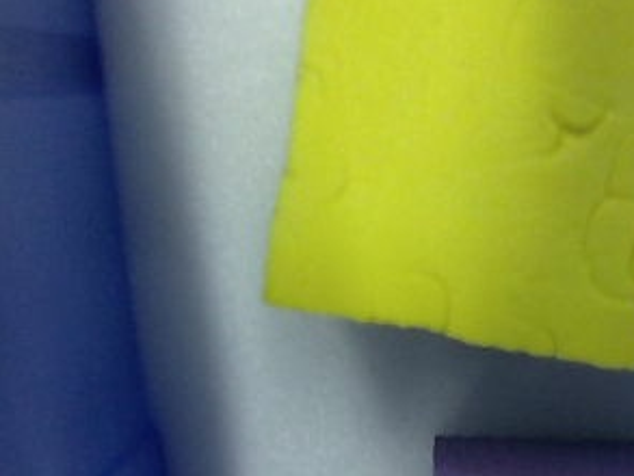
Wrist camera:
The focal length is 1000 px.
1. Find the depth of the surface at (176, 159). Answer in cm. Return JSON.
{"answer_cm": 21.6}
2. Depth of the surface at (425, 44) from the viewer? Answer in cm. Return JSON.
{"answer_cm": 14.8}
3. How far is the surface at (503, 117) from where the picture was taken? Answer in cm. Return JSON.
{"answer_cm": 14.7}
